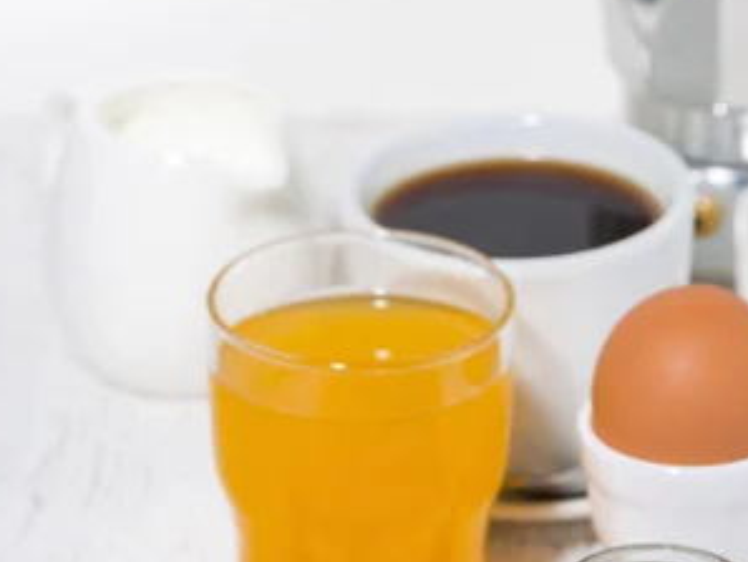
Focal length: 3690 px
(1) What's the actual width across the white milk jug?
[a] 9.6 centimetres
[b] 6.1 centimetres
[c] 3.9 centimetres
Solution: b
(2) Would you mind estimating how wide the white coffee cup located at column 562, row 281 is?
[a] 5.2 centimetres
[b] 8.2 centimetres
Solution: b
